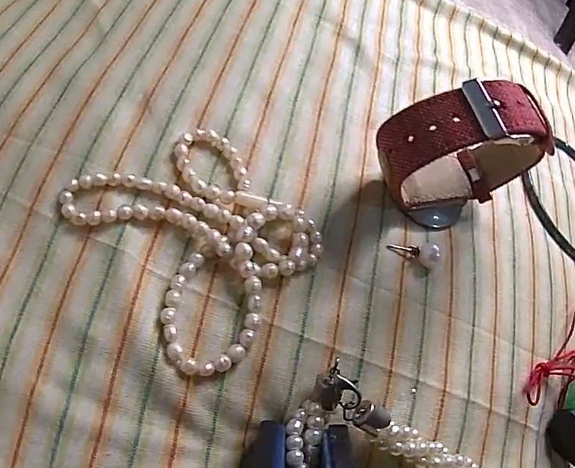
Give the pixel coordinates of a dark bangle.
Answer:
[571, 202]

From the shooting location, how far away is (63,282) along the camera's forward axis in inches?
4.36

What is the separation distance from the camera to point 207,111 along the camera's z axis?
0.487 ft

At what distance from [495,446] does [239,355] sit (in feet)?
0.28

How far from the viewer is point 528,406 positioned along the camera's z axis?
5.39 inches

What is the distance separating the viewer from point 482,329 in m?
0.14

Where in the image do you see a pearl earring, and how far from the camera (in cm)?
[425, 253], 14.7 cm

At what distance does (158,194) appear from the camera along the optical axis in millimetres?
129

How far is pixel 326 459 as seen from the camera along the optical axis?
0.10 m

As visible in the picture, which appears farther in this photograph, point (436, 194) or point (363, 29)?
point (363, 29)

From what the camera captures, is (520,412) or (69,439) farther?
(520,412)

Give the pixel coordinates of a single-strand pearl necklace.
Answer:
[206,233]

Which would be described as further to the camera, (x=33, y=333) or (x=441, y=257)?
(x=441, y=257)

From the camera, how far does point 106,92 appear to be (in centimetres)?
14.0

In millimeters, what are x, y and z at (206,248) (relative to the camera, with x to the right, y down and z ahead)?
(-22, 4, 126)

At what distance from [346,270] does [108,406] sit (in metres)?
0.08

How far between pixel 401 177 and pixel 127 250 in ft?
0.25

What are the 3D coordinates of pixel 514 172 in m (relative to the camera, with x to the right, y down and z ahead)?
(0.079, -0.024, 0.152)

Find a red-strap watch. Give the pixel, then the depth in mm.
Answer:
(460, 141), 118 mm

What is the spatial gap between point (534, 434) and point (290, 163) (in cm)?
12.1

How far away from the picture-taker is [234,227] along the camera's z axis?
5.11 inches
